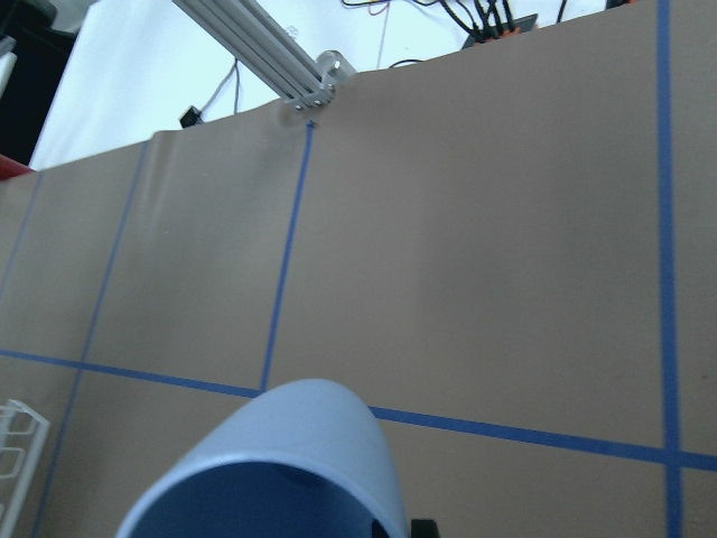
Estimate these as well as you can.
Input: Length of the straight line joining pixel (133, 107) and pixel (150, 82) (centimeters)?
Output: 7.1 cm
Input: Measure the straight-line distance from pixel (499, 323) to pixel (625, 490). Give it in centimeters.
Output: 15.3 cm
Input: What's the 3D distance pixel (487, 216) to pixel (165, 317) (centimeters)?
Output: 45.4 cm
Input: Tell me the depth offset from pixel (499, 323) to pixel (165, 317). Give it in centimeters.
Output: 25.3 cm
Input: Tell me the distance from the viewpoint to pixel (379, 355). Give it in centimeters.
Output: 50.5 cm
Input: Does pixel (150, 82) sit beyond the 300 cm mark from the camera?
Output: no
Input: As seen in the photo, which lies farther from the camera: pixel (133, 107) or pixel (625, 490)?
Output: pixel (133, 107)
